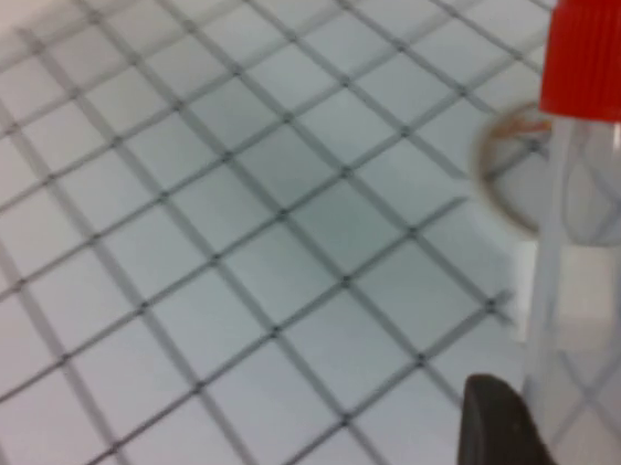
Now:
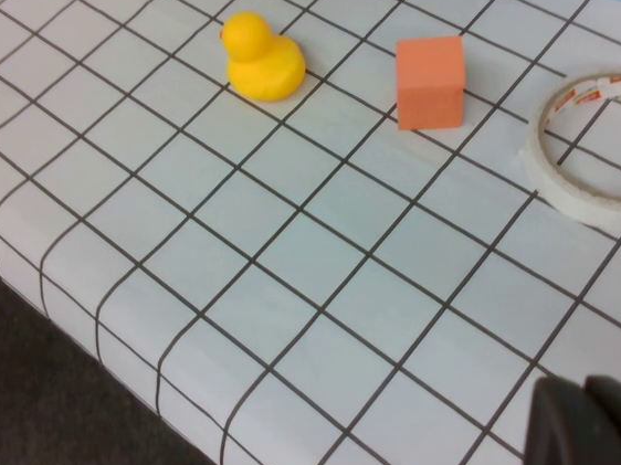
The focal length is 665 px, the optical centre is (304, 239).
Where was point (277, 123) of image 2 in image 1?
out of view
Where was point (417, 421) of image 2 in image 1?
out of view
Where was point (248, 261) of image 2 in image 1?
out of view
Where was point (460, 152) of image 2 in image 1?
out of view
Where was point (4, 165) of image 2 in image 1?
out of view
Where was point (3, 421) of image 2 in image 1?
out of view
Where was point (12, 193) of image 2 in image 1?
out of view
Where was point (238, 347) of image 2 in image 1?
out of view
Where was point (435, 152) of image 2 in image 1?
out of view
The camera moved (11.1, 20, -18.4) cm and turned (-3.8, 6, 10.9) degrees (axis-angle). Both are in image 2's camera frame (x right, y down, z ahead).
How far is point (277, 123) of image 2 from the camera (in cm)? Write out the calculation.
Match in image 1: out of view, so can't triangulate
Depth ≈ 40.2 cm
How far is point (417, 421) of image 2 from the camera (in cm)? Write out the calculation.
Match in image 1: out of view, so can't triangulate
Depth ≈ 30.8 cm
